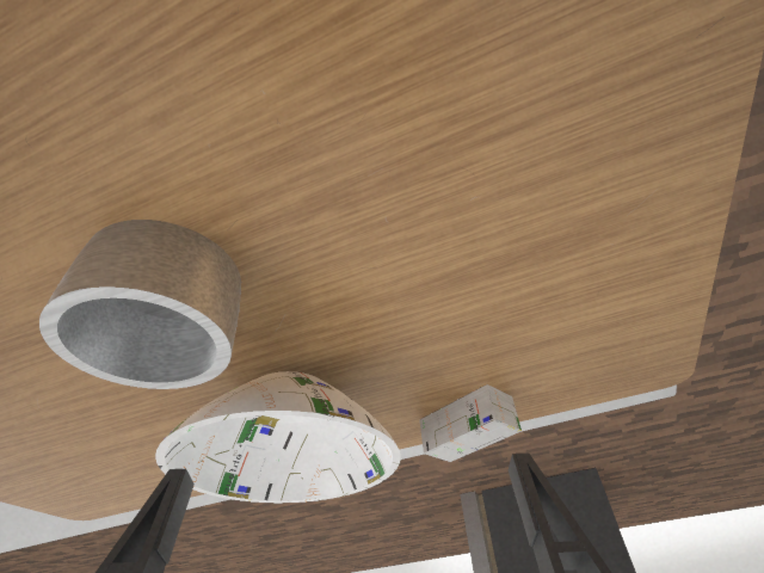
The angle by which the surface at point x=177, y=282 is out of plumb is 0 deg.
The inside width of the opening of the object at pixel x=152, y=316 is 1.9 inches.
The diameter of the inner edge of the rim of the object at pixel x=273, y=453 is 4.2 inches.
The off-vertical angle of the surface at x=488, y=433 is 90 deg.
